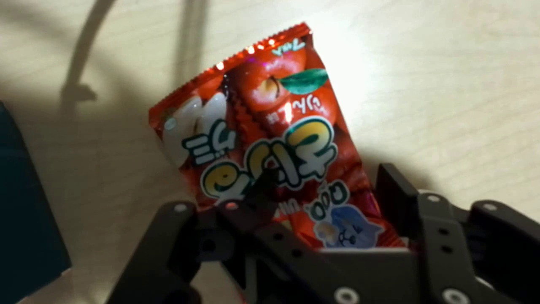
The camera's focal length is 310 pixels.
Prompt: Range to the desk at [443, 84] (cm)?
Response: 17.4 centimeters

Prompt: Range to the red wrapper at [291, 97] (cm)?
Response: 15.1 centimeters

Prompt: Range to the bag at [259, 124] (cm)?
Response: 15.4 centimeters

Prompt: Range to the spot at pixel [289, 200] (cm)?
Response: 15.5 centimeters

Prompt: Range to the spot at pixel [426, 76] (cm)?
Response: 17.4 centimeters

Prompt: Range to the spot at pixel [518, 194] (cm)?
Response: 17.4 centimeters

